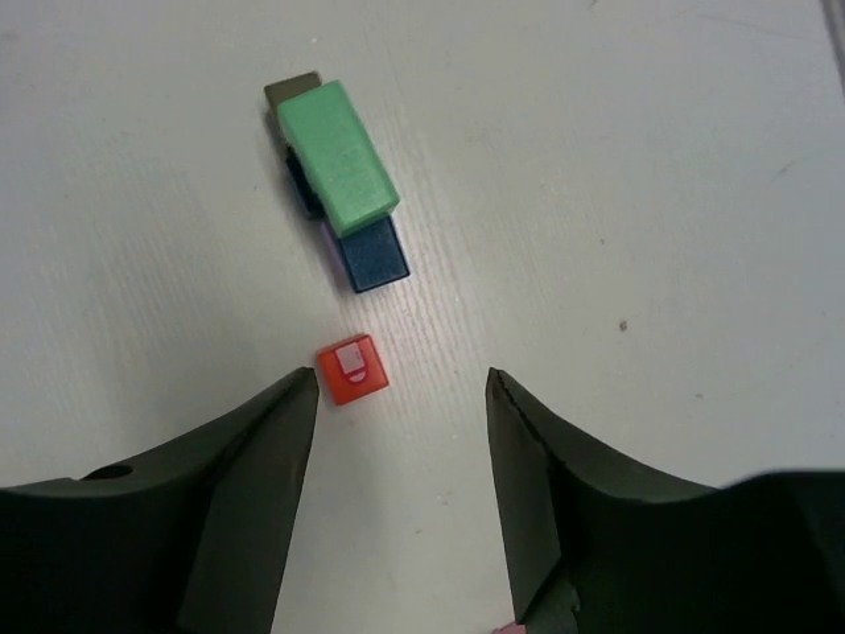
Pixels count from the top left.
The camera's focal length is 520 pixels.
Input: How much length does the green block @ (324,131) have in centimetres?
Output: around 6.1 cm
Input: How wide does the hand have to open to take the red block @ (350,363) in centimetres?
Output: around 3.0 cm
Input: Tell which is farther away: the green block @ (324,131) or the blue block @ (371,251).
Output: the blue block
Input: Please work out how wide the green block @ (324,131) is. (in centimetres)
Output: around 3.1 cm
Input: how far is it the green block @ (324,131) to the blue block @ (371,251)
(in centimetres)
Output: around 6.0 cm
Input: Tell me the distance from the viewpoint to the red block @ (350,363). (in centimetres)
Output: around 26.8 cm
